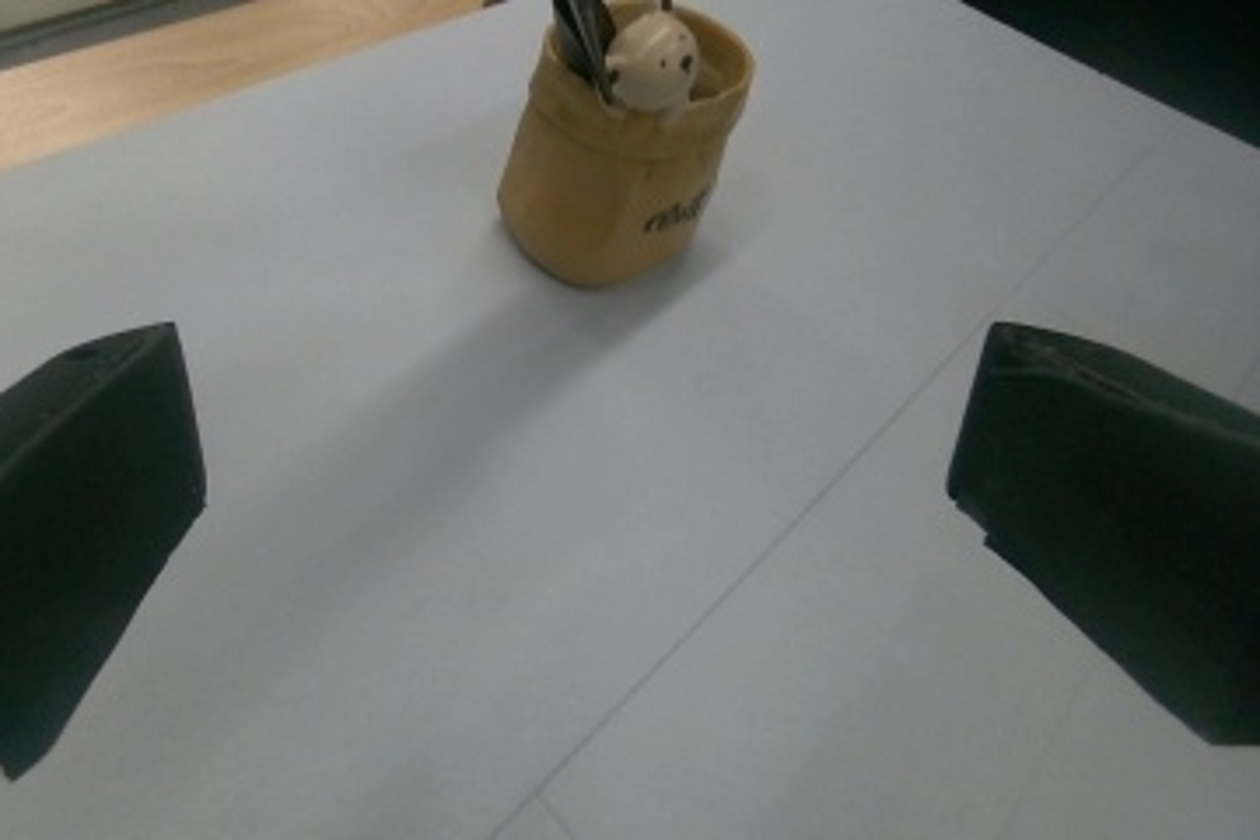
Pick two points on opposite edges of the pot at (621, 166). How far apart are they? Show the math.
Actual size: about 7.3 cm
Opposite edges: (527, 110), (715, 177)
Size in pixels = sqrt((715 - 527)^2 + (177 - 110)^2) = 200 px
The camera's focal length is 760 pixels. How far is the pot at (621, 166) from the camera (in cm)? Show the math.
Depth = focal length * actual size / size in pixels = 760 * 7.3 / 200 = 27.7 cm
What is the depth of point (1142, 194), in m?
0.396
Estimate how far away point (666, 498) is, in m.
0.247
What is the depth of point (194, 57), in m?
0.387
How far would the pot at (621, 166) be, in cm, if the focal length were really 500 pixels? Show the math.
Depth = focal length * actual size / size in pixels = 500 * 7.3 / 200 = 18.2 cm
